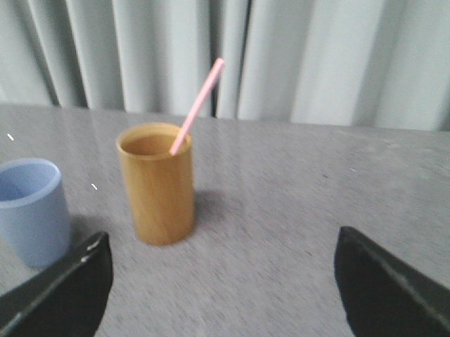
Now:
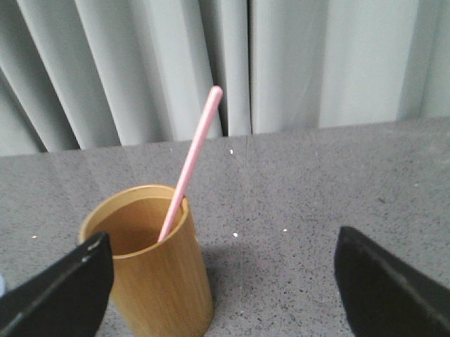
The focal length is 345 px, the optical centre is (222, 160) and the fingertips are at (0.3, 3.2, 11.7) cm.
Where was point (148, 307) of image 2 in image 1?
[155, 201]
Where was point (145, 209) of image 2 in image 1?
[156, 141]
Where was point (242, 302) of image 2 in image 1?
[214, 222]
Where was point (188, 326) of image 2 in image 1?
[177, 224]
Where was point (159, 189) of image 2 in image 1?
[169, 127]
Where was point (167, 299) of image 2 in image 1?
[168, 200]
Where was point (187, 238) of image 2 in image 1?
[187, 162]
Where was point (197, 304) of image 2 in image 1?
[186, 212]
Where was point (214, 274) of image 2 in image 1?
[196, 205]
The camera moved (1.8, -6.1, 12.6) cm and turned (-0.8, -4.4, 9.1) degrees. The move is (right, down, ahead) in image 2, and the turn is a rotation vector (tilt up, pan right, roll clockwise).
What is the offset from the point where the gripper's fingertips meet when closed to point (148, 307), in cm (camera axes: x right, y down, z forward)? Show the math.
Match in image 1: (155, 201)
Lens distortion: small
Corrected for the turn = (155, 201) rotated by (0.8, 4.4, -9.1) degrees = (189, 204)
Disparity in y = 204 − 307 = -103 px
Pixels from centre = 204 − 160 = 44 px
Depth = (focal length × move down − pixels from centre × move ahead) / disparity = (345 × (-6.1) − 44 × 12.6) / (-103) = (-2104.5 − 554.4) / (-103) = -2658.9 / (-103) = 25.8 cm
Right of the camera = (x − centre x) × depth / focal length = (148 − 222) × 25.8 / 345 = -5.5 cm
Down from the camera = (y − centre y) × depth / focal length = (307 − 160) × 25.8 / 345 = 11.0 cm
From the fingertips = (right, down, depth) − fingertips = (-5.5, 11.0, 25.8) − (0.3, 3.2, 11.7) = (-5.8, 7.8, 14.1) cm
Between the fingers? no
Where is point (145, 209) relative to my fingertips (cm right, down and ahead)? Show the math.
Match in image 1: (156, 141)
Lens distortion: small
Corrected for the turn = (156, 141) rotated by (0.8, 4.4, -9.1) degrees = (180, 145)
Disparity in y = 145 − 209 = -64 px
Pixels from centre = 145 − 160 = -15 px
Depth = (focal length × move down − pixels from centre × move ahead) / disparity = (345 × (-6.1) − (-15) × 12.6) / (-64) = (-2104.5 − (-189)) / (-64) = -1915.5 / (-64) = 29.9 cm
Right of the camera = (x − centre x) × depth / focal length = (145 − 222) × 29.9 / 345 = -6.7 cm
Down from the camera = (y − centre y) × depth / focal length = (209 − 160) × 29.9 / 345 = 4.2 cm
From the fingertips = (right, down, depth) − fingertips = (-6.7, 4.2, 29.9) − (0.3, 3.2, 11.7) = (-7.0, 1.0, 18.2) cm
Between the fingers? no
